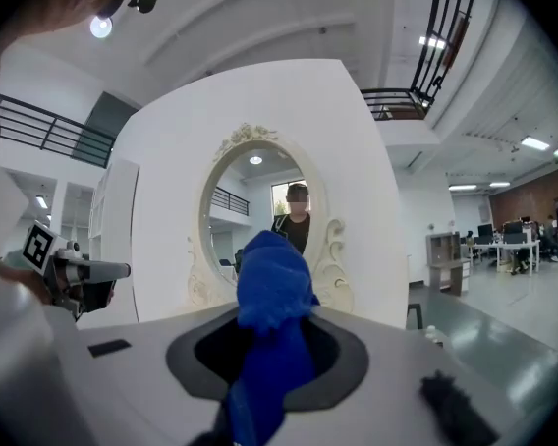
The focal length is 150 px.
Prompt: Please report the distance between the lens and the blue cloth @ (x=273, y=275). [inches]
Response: 3.4

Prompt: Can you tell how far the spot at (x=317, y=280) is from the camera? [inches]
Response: 16.1

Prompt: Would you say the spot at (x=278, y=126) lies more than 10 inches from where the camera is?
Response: Yes.

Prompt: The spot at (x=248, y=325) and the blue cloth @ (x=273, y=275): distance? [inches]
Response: 1.3

